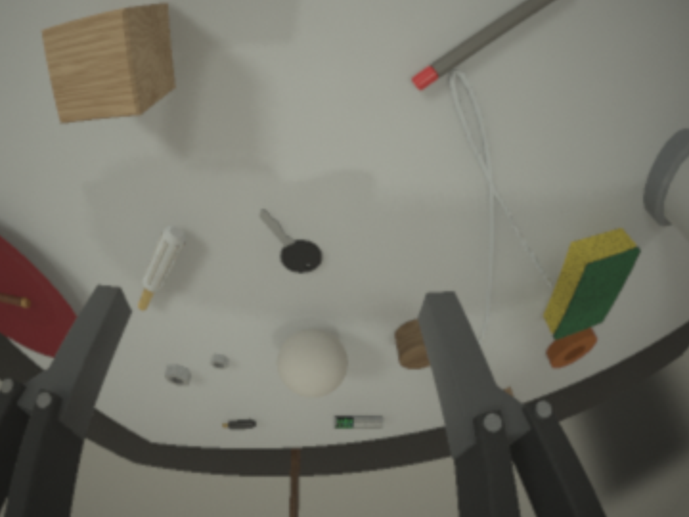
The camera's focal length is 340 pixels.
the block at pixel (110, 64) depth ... 9.2 centimetres
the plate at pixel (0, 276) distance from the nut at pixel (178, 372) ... 22.0 centimetres
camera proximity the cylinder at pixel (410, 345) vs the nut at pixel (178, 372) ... The cylinder
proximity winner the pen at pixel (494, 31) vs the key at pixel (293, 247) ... The pen
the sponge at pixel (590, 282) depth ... 22.8 centimetres
